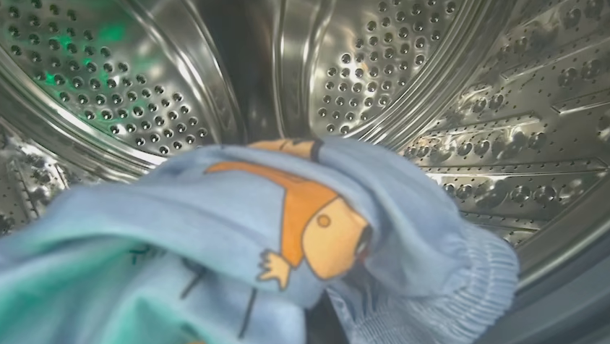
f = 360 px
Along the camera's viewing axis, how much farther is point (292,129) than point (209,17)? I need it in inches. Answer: 2.7 in.
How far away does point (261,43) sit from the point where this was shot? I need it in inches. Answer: 13.7 in.
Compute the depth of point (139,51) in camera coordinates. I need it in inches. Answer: 13.5 in.
